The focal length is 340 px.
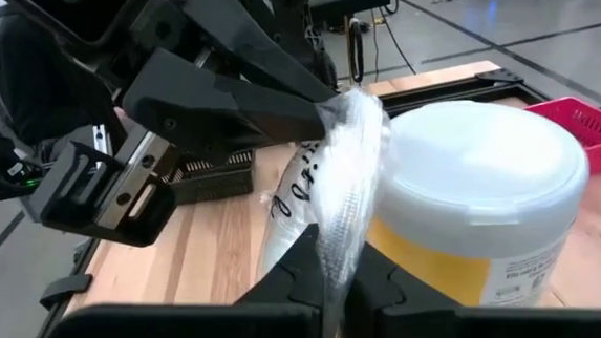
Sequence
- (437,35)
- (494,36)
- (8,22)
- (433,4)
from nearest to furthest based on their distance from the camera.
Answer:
(8,22) → (494,36) → (437,35) → (433,4)

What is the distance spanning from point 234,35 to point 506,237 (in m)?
0.143

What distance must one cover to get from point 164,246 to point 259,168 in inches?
7.75

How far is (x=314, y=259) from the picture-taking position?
7.7cm

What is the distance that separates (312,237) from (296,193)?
0.120 ft

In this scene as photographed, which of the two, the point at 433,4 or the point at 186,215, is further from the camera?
the point at 433,4

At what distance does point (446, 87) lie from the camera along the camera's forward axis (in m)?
0.658

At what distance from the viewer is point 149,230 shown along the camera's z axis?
17.2 centimetres

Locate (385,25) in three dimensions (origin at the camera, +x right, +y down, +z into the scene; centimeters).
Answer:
(96.4, -162.6, 390.8)

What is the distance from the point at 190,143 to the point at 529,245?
0.157 meters

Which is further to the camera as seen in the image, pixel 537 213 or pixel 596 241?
pixel 596 241

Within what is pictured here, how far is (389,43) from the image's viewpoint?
347.8cm

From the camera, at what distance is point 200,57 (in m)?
0.155

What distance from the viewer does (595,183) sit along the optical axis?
1.398 feet

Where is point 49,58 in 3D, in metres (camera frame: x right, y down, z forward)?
(-0.807, -0.355, 1.079)

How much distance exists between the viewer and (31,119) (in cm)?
110.5

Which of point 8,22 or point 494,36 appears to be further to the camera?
point 494,36

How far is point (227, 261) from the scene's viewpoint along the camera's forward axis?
0.425 m

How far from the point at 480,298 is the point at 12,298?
209.6 centimetres

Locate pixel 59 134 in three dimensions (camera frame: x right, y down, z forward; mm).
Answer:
(-816, -115, 1129)

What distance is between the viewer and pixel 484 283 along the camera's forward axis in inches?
6.62

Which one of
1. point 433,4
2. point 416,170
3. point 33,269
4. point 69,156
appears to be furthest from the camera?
point 433,4

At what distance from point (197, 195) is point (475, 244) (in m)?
0.435
